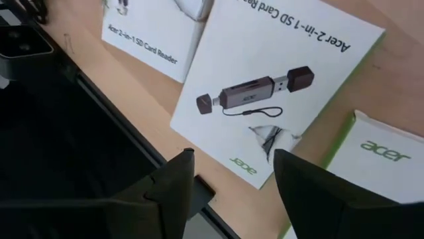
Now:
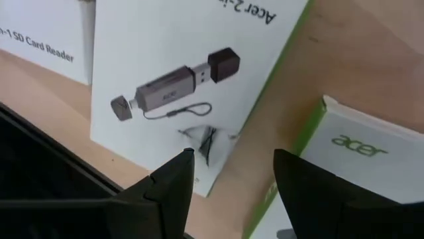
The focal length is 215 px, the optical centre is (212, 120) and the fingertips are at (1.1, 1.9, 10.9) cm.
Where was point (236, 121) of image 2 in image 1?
[302, 124]
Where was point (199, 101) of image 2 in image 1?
[272, 105]
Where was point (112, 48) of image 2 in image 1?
[211, 57]
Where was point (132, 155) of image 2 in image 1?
[202, 144]
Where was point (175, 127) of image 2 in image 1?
[246, 124]
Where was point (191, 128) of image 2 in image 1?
[259, 126]
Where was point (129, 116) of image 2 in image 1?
[209, 111]
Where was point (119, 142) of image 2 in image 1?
[193, 131]
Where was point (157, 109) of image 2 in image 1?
[235, 108]
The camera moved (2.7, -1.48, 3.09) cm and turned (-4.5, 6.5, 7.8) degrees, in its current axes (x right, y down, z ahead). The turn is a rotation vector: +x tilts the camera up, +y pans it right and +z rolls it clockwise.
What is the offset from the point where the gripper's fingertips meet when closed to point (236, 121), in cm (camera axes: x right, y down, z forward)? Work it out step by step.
In image 1: (302, 124)
Lens distortion: small
Without the rotation = (302, 124) rotated by (4.5, -6.5, -7.8) degrees = (273, 97)
Shift in x = 273 − 236 = 37 px
Pixels from centre = 273 − 212 = 61 px
Depth = (focal length × move right − pixels from centre × move ahead) / shift = (215 × 2.7 − 61 × 3.09) / 37 = (580.5 − 188.49) / 37 = 392.01 / 37 = 10.6 cm
Right of the camera = (x − centre x) × depth / focal length = (236 − 212) × 10.6 / 215 = 1.2 cm
Down from the camera = (y − centre y) × depth / focal length = (121 − 120) × 10.6 / 215 = 0.0 cm
From the fingertips = (right, down, depth) − fingertips = (1.2, 0.0, 10.6) − (1.1, 1.9, 10.9) = (0.1, -1.9, -0.3) cm
Would the fingertips close on that exact spot? maybe
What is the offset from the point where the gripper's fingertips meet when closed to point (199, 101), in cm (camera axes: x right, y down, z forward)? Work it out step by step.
In image 1: (272, 105)
Lens distortion: small
Without the rotation = (272, 105) rotated by (4.5, -6.5, -7.8) degrees = (243, 82)
Shift in x = 243 − 199 = 44 px
Pixels from centre = 243 − 212 = 31 px
Depth = (focal length × move right − pixels from centre × move ahead) / shift = (215 × 2.7 − 31 × 3.09) / 44 = (580.5 − 95.79) / 44 = 484.71 / 44 = 11.0 cm
Right of the camera = (x − centre x) × depth / focal length = (199 − 212) × 11.0 / 215 = -0.7 cm
Down from the camera = (y − centre y) × depth / focal length = (101 − 120) × 11.0 / 215 = -1.0 cm
From the fingertips = (right, down, depth) − fingertips = (-0.7, -1.0, 11.0) − (1.1, 1.9, 10.9) = (-1.8, -2.9, 0.1) cm
Would the fingertips close on that exact spot? no
